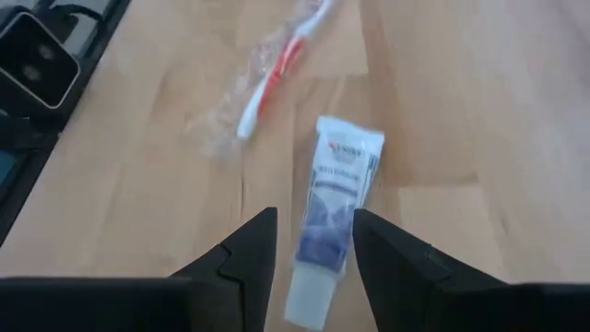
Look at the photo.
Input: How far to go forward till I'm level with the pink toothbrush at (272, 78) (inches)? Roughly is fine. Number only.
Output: 4
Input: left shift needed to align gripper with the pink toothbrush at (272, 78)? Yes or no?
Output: yes
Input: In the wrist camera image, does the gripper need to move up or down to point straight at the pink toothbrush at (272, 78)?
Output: up
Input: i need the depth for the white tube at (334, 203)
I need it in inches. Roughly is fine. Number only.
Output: 5
